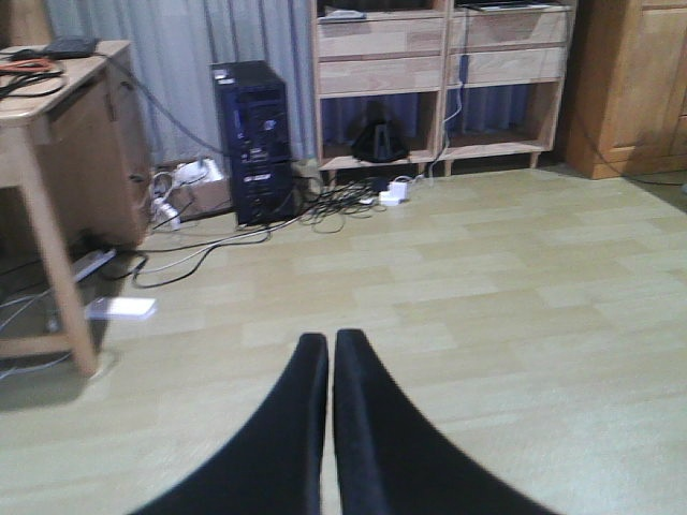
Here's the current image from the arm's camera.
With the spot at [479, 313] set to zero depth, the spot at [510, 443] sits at -0.45 m.
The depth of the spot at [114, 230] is 2.12 m.
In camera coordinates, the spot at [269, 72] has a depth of 2.21 m.
